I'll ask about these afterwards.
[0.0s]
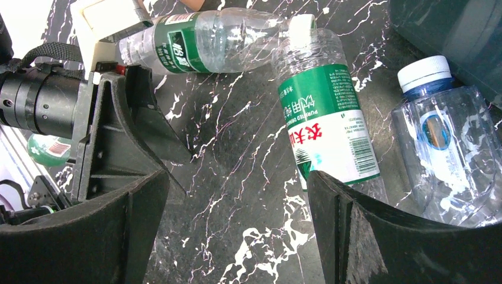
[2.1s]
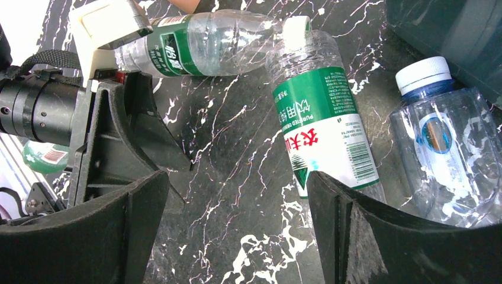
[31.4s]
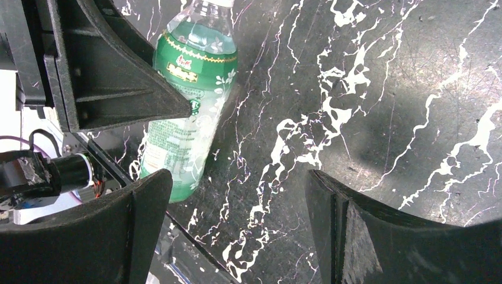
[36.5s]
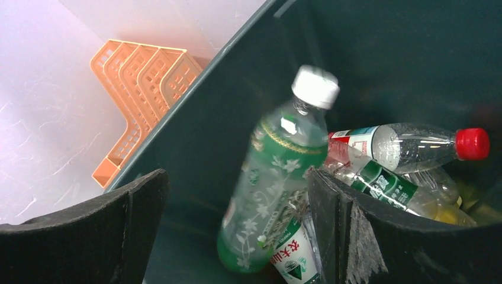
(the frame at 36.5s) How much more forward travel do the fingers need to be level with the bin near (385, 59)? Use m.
0.163 metres

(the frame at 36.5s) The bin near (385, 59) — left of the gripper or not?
no

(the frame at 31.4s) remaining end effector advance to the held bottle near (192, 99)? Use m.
0.071 metres

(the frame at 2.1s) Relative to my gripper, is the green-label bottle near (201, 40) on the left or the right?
left

